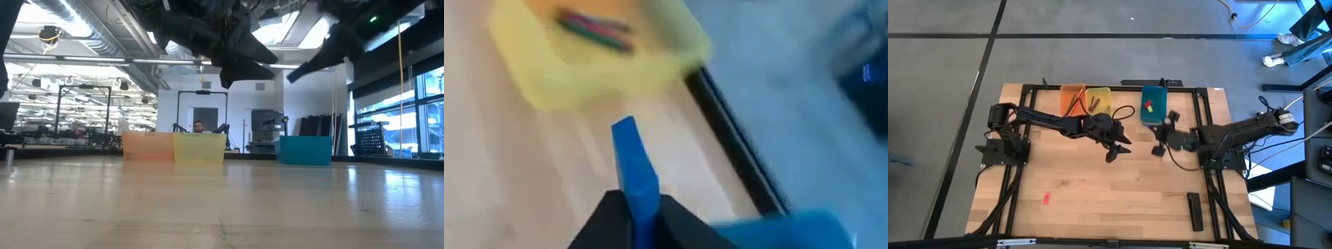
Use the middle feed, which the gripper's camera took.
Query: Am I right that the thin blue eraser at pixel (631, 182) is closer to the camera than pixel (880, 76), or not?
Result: Yep
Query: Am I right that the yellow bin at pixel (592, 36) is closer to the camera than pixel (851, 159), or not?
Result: Yep
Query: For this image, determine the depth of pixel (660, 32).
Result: 47.2 centimetres
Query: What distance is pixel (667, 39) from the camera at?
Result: 46.8 centimetres
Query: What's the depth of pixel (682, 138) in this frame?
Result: 43.5 centimetres
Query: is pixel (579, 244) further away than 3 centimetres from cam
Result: Yep
